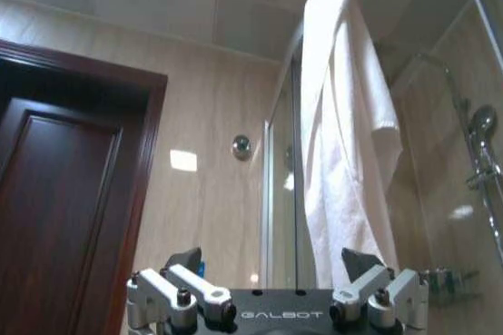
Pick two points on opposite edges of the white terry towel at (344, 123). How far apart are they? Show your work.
Physical size ≈ 21.6 cm
Endpoints: (301, 126), (397, 121)
Apparent size = √((397 - 301)² + (126 - 121)²) = 96 px
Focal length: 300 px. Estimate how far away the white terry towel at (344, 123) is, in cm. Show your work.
Depth = focal length · physical size / apparent size = 300 · 21.6 / 96 = 67.5 cm
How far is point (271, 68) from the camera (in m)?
1.603
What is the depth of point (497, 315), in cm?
79.1
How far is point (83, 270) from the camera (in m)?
1.110
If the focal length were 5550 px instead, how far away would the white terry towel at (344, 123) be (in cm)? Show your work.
Depth = focal length · physical size / apparent size = 5550 · 21.6 / 96 = 1248.8 cm
